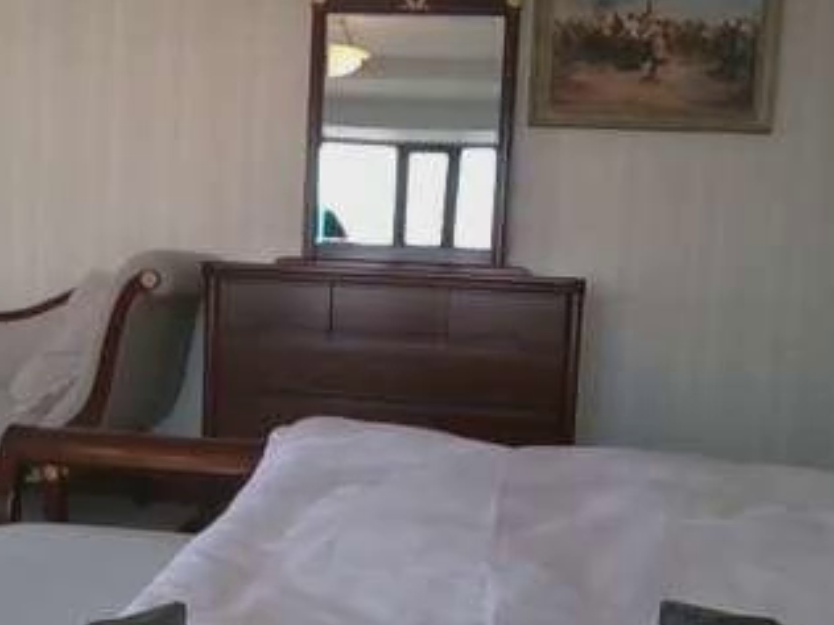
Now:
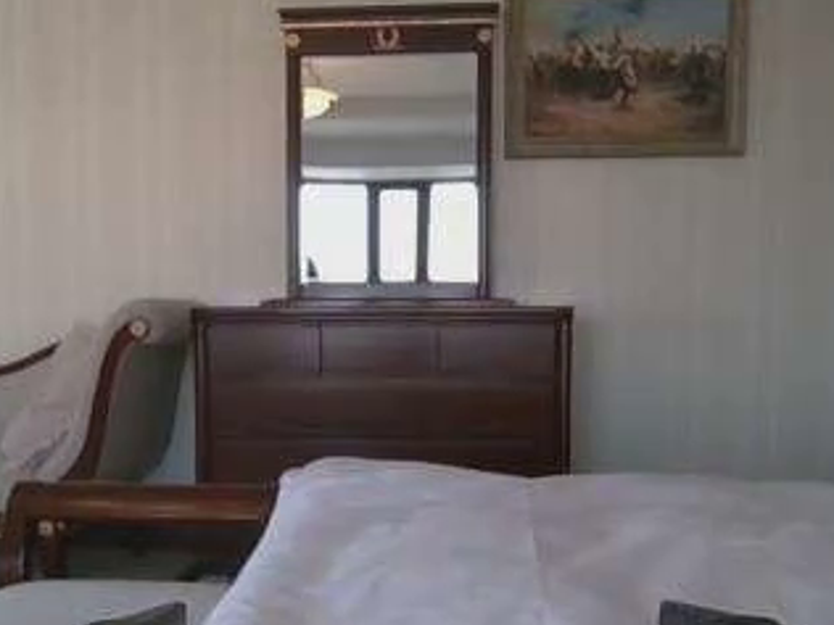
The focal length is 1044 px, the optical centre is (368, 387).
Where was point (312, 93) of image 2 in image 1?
[340, 51]
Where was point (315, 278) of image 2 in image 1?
[332, 238]
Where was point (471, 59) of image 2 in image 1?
[498, 23]
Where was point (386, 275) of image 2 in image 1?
[401, 238]
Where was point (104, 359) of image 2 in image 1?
[114, 309]
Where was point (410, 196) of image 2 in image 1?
[434, 159]
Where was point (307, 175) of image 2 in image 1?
[328, 134]
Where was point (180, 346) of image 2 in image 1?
[193, 299]
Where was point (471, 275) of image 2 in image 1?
[486, 242]
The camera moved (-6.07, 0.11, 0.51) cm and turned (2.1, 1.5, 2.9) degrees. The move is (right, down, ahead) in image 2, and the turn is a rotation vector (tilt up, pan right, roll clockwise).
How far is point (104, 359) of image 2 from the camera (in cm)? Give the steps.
Same point in image 1: (114, 309)
Lens distortion: small
With the camera's turn undone = (114, 309) rotated by (-2.1, -1.5, -2.9) degrees = (83, 361)
Disparity in x = 83 - 104 = -21 px
Pixels from centre = 83 - 368 = -285 px
Depth = (focal length * move right - pixels from centre * move ahead) / disparity = (1044 * (-6.07) - (-285) * 0.51) / (-21) = (-6337.08 - (-145.35)) / (-21) = -6191.73 / (-21) = 294.8 cm
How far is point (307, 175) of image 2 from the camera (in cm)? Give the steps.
Same point in image 1: (328, 134)
Lens distortion: small
With the camera's turn undone = (328, 134) rotated by (-2.1, -1.5, -2.9) degrees = (289, 177)
Disparity in x = 289 - 307 = -18 px
Pixels from centre = 289 - 368 = -79 px
Depth = (focal length * move right - pixels from centre * move ahead) / disparity = (1044 * (-6.07) - (-79) * 0.51) / (-18) = (-6337.08 - (-40.29)) / (-18) = -6296.79 / (-18) = 349.8 cm
